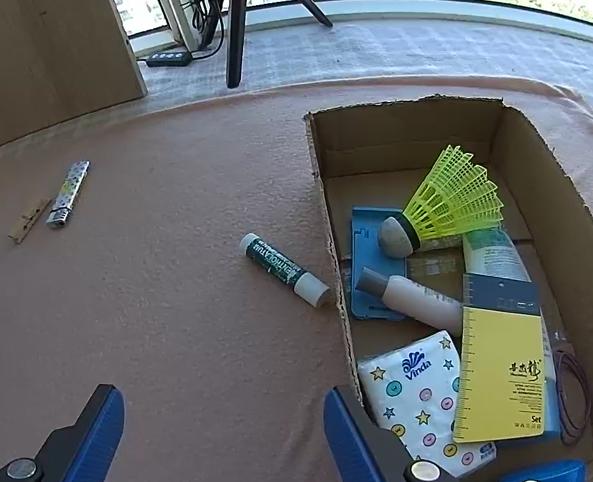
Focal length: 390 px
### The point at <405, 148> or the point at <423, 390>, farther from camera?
point at <405, 148>

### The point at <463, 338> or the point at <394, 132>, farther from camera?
point at <394, 132>

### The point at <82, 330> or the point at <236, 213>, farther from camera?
point at <236, 213>

